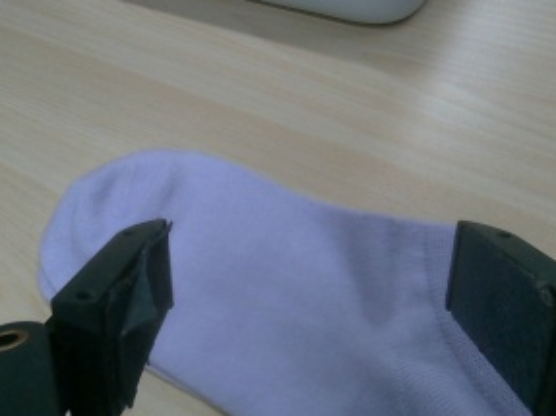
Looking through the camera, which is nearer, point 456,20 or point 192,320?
point 192,320

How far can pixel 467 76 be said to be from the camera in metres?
0.211

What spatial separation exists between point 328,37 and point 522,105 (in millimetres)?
106

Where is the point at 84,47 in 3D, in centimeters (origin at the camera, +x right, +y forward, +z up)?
(-11.8, 25.5, 9.8)

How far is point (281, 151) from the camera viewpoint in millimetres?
193

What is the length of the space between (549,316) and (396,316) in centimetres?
7.8

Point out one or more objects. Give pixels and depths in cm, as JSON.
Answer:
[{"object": "sock", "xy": [297, 304], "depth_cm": 15.0}]

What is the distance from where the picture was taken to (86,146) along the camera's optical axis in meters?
0.207

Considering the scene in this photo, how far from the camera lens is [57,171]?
19.9cm

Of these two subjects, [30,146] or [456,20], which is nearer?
[30,146]

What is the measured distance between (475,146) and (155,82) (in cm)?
16.4

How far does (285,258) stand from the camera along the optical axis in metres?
0.161

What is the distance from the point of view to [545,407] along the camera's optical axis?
70 mm

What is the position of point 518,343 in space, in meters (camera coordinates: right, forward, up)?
(0.043, 0.076, -0.025)

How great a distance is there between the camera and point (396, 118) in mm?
199

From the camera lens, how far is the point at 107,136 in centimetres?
20.9

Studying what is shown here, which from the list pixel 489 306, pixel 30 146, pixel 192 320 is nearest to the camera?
pixel 489 306

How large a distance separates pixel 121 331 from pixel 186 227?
0.105 m
